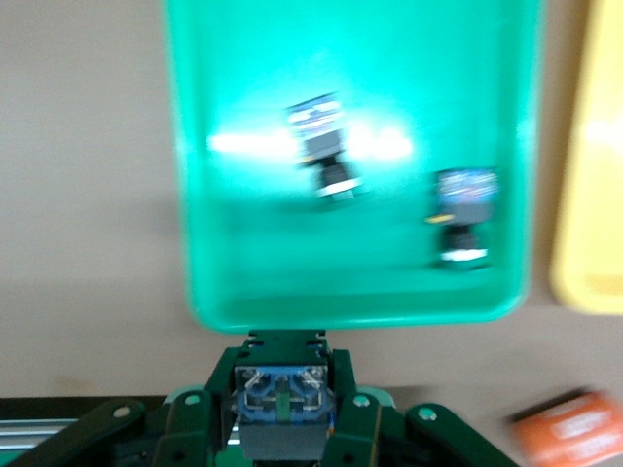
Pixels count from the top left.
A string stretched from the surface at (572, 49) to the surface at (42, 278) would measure 447 mm.
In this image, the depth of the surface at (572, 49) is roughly 279 mm.
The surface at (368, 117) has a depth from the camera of 285 mm.
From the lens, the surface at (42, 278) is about 299 mm away.
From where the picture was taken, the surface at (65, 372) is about 312 mm away.
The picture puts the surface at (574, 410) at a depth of 313 mm.
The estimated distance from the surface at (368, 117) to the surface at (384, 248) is 103 mm.
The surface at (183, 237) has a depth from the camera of 296 mm.
